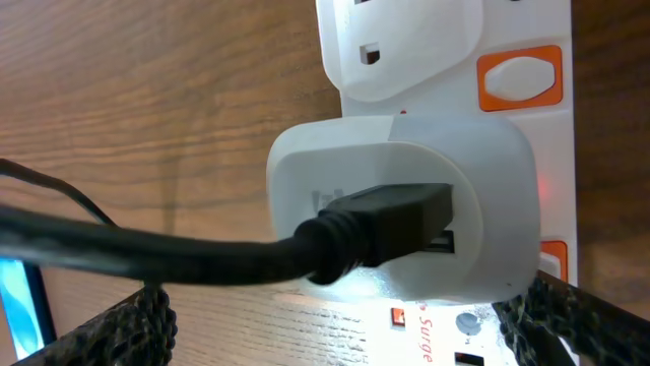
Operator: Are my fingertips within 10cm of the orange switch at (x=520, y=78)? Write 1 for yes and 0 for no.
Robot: 1
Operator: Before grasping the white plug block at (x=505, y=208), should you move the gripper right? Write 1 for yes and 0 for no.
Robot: 1
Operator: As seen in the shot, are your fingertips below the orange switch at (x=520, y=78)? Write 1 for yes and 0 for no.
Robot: 1.
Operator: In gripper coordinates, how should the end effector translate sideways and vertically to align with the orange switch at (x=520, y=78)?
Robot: 5.3cm to the right, then 6.0cm up.
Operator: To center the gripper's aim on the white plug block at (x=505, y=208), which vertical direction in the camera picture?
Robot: Up.
